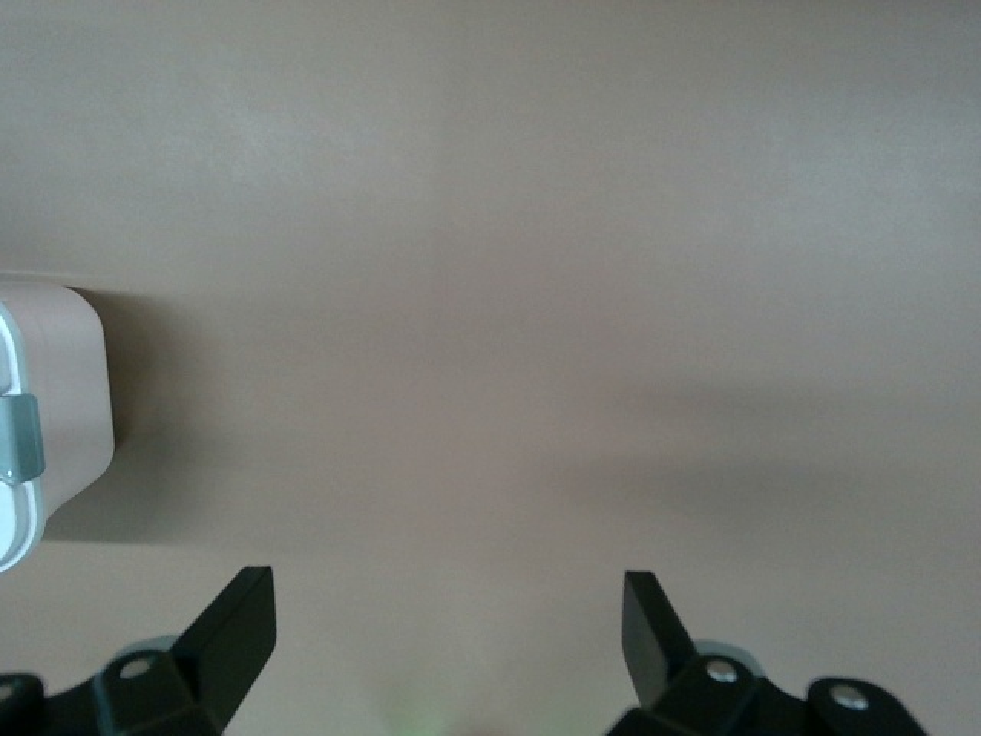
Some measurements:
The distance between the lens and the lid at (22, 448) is 0.423 m.
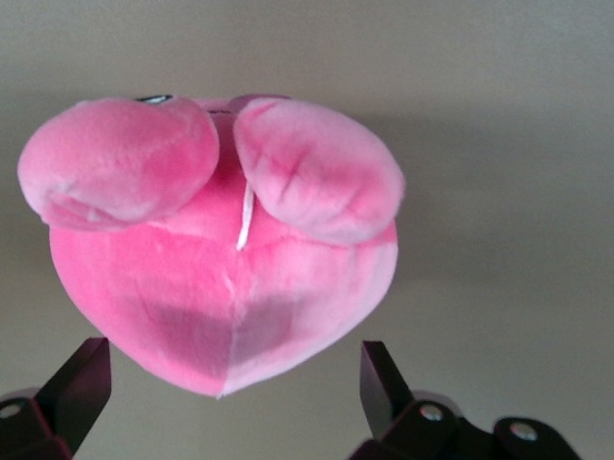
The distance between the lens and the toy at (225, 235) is 0.156 m.
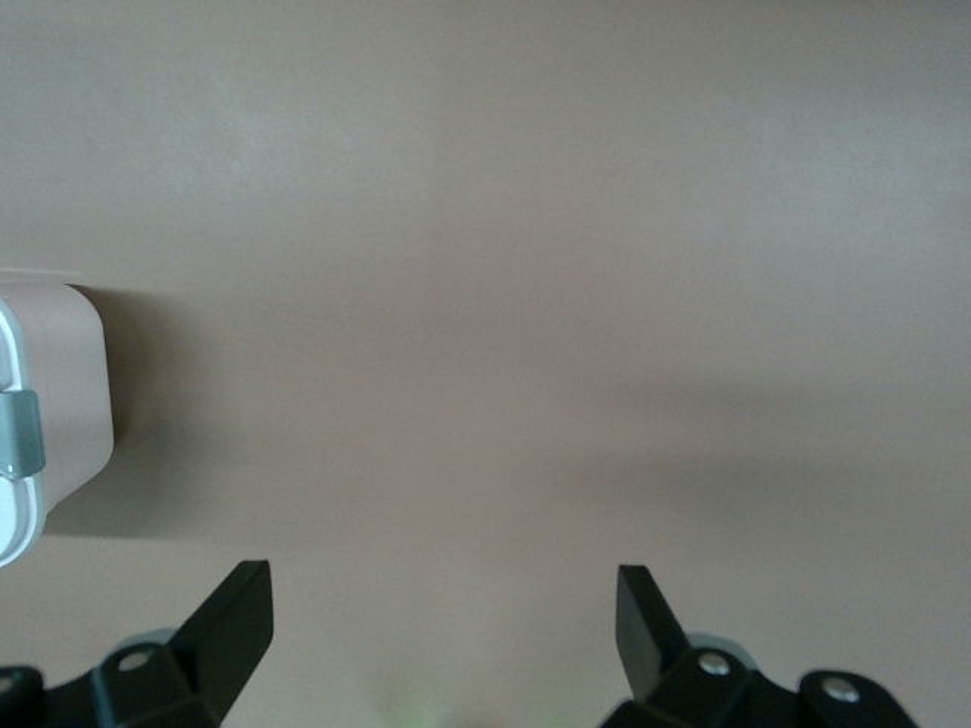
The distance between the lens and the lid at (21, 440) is 0.423 m.
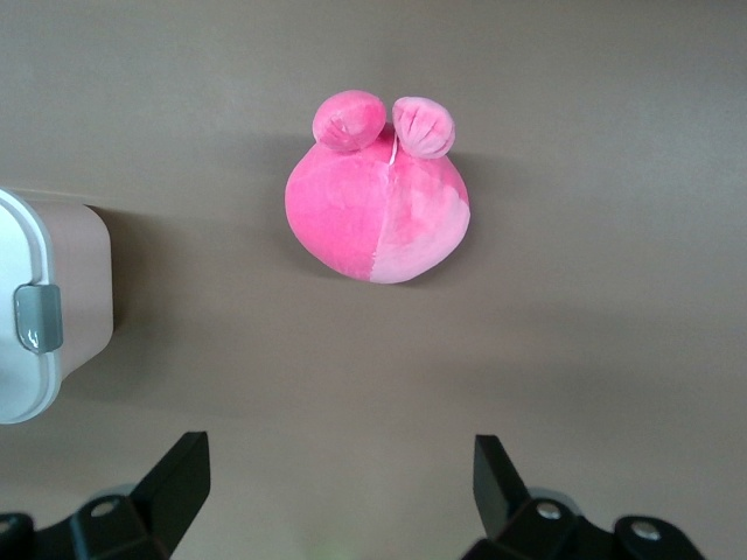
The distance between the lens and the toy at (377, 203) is 0.390 m.
